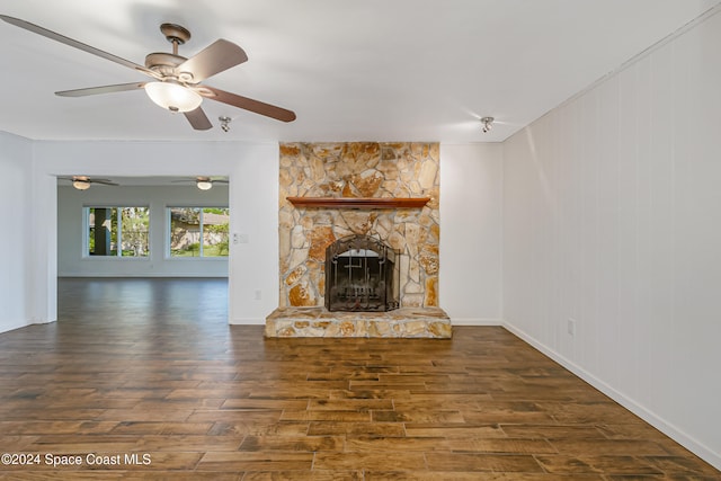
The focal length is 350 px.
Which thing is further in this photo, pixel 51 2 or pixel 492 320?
pixel 492 320

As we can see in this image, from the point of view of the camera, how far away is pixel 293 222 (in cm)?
436

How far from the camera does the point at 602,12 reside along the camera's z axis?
5.96 feet

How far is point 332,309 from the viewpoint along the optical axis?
164 inches

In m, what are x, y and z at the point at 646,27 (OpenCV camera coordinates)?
(1.58, -1.18, 1.93)

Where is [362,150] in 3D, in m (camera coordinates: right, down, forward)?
(0.02, -1.12, 4.35)

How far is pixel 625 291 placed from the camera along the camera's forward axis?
2.33 meters

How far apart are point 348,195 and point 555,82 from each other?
8.03ft

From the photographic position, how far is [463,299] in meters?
4.39

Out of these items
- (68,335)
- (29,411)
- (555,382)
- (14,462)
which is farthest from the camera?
(68,335)

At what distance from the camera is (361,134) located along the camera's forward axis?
400 centimetres

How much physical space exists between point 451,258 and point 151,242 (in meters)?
8.18

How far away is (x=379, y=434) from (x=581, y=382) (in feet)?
5.75

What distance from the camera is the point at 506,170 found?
13.9 ft

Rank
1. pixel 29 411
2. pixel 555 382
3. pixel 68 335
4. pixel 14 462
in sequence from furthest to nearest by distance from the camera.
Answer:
pixel 68 335 > pixel 555 382 > pixel 29 411 > pixel 14 462

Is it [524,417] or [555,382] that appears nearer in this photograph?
[524,417]

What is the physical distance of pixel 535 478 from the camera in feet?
5.35

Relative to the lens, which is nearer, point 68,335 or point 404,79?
point 404,79

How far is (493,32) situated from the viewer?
199 cm

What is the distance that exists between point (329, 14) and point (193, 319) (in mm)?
4146

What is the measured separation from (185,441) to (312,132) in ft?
10.2

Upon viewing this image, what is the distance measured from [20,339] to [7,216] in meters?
1.50

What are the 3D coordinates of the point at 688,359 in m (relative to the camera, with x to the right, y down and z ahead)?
(1.76, 0.64, 1.87)
